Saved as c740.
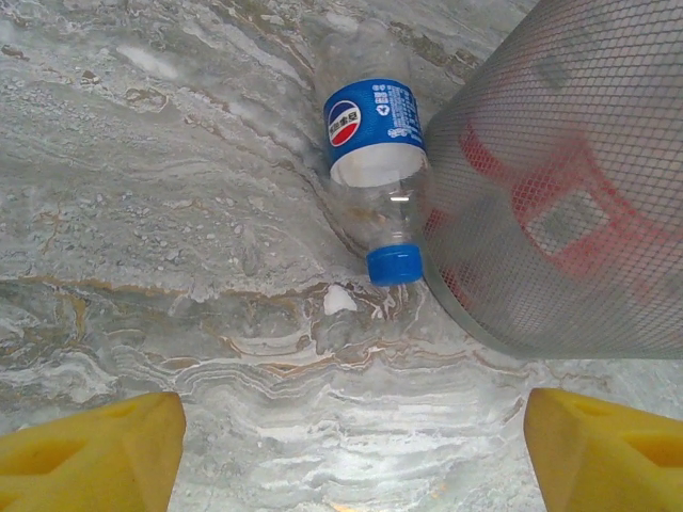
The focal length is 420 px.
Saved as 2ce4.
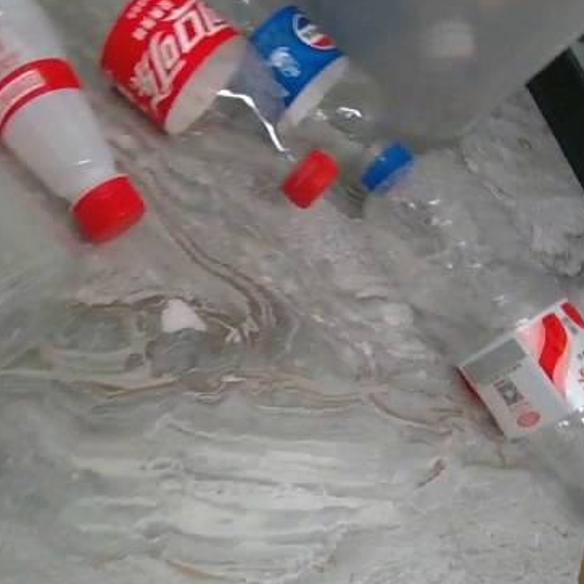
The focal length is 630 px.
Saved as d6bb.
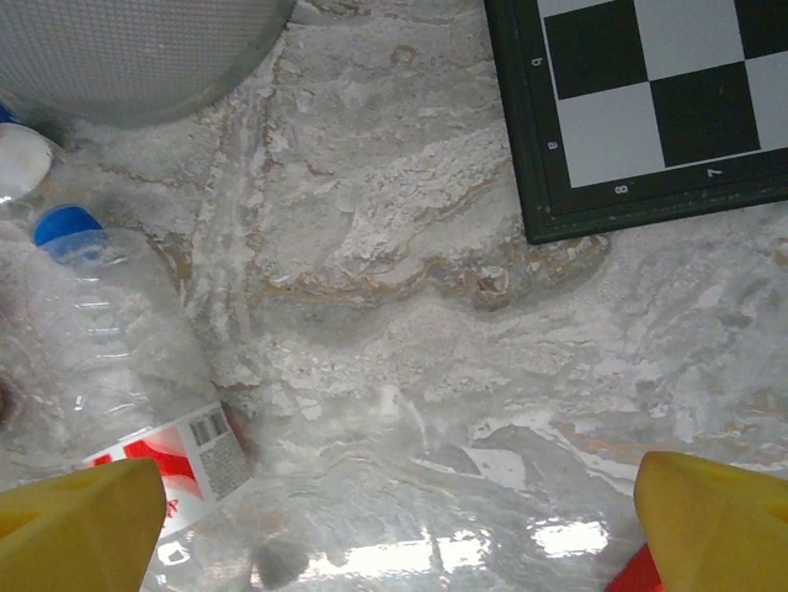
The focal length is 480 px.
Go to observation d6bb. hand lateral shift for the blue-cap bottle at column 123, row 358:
Left by 0.138 meters
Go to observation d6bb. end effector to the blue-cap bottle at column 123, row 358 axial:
0.136 meters
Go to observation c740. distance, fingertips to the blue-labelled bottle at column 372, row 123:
0.179 meters
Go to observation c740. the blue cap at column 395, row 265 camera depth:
0.230 meters
